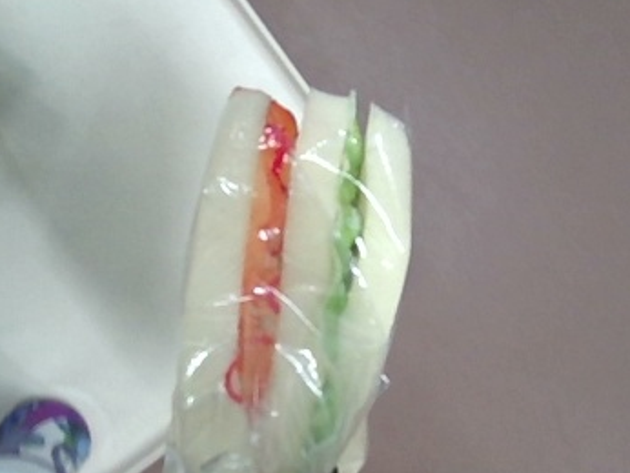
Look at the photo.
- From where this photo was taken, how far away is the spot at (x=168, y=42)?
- about 0.352 meters
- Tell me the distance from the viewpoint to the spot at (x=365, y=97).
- about 0.371 meters
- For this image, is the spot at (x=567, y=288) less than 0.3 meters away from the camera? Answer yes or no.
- no
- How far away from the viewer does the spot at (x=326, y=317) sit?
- about 0.134 meters
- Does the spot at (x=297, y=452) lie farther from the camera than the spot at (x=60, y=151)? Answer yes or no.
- no
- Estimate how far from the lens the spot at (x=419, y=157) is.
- about 0.382 meters
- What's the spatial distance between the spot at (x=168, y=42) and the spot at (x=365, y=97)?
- about 0.103 meters
